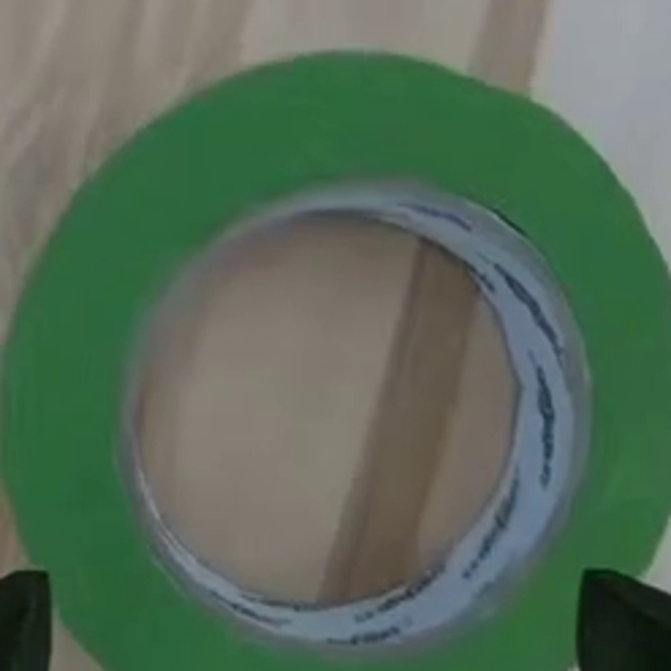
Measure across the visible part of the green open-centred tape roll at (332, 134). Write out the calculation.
True size ≈ 13.0 cm
Edge pixels: (26, 293), (661, 527)
Apparent size = √((661 − 26)² + (527 − 293)²) = 677 px
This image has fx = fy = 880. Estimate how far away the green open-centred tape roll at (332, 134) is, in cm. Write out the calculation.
Distance = focal length × true size ÷ apparent size = 880 × 13.0 ÷ 677 = 16.9 cm
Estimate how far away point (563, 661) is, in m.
0.18
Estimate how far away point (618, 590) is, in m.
0.10
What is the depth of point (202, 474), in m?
0.17
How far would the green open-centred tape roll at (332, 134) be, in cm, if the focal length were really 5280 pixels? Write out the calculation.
Distance = focal length × true size ÷ apparent size = 5280 × 13.0 ÷ 677 = 101.4 cm
